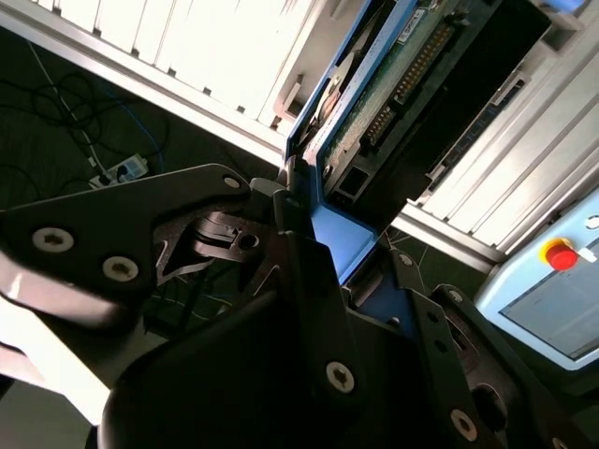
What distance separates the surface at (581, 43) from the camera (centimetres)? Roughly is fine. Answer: 35
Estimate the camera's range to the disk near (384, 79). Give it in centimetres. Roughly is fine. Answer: 13
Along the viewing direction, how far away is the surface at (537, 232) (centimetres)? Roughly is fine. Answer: 45
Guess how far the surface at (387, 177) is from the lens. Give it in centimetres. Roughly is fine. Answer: 13
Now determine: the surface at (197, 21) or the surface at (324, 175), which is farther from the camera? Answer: surface at (197, 21)
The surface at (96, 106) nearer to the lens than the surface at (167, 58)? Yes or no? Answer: No
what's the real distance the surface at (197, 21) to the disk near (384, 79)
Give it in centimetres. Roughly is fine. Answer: 30
